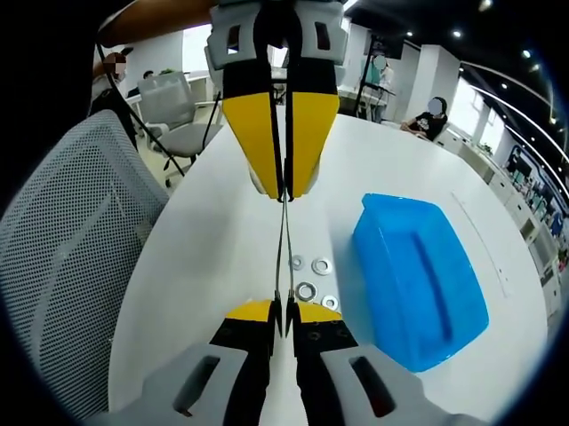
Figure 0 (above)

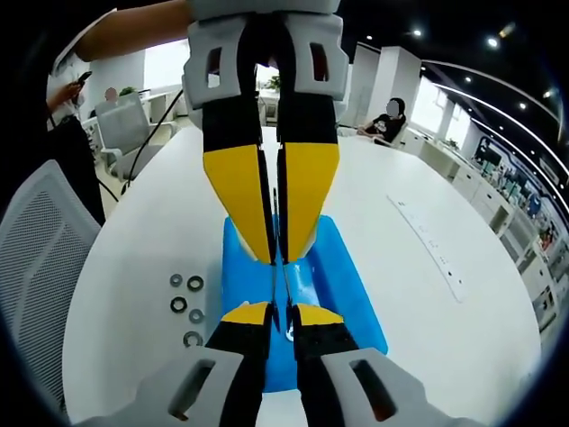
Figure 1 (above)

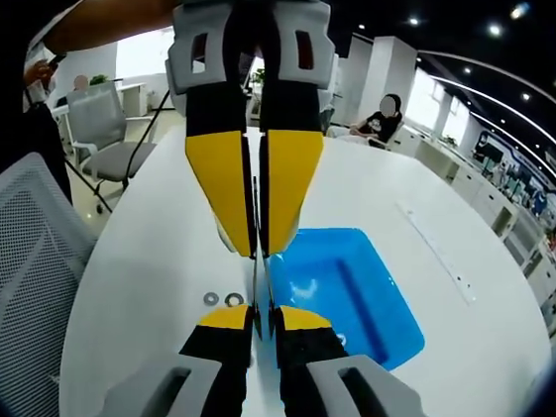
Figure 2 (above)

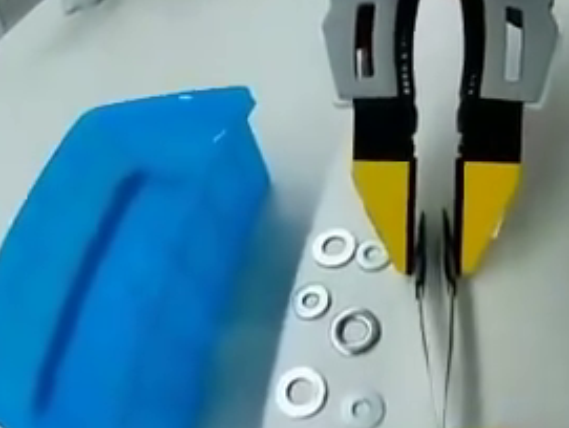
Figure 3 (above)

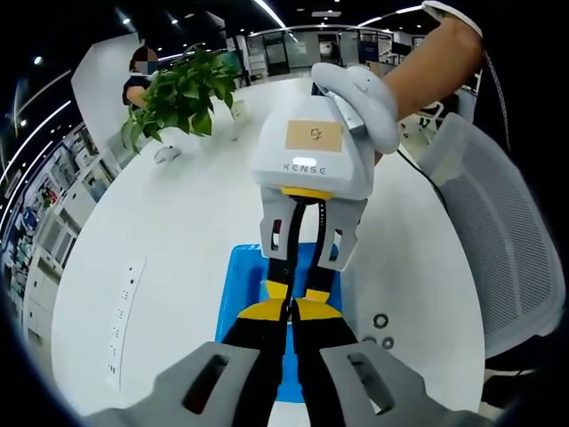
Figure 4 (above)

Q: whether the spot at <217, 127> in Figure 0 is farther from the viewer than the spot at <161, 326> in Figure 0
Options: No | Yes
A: Yes
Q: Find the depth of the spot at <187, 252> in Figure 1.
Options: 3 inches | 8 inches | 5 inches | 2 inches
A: 8 inches
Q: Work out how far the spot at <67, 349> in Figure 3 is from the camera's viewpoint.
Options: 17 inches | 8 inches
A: 8 inches
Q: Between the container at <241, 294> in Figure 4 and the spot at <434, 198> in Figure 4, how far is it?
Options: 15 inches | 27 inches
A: 15 inches
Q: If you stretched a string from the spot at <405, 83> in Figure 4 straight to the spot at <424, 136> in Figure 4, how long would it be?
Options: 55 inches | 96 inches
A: 96 inches
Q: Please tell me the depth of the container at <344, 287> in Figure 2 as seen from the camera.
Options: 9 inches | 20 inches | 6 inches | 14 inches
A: 9 inches
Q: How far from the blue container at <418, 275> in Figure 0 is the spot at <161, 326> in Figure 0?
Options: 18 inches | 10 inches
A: 10 inches
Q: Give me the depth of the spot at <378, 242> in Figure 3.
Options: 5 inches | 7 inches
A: 7 inches
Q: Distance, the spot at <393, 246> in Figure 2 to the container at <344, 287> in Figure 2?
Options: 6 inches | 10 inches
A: 6 inches
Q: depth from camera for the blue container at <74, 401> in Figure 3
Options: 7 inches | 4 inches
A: 7 inches
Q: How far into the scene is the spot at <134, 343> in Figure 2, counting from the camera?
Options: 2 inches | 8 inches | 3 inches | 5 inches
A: 5 inches
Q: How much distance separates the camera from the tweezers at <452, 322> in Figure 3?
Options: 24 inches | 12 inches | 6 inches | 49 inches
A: 6 inches
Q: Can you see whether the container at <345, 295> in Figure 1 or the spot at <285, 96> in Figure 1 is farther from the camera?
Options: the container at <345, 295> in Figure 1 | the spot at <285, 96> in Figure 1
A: the container at <345, 295> in Figure 1
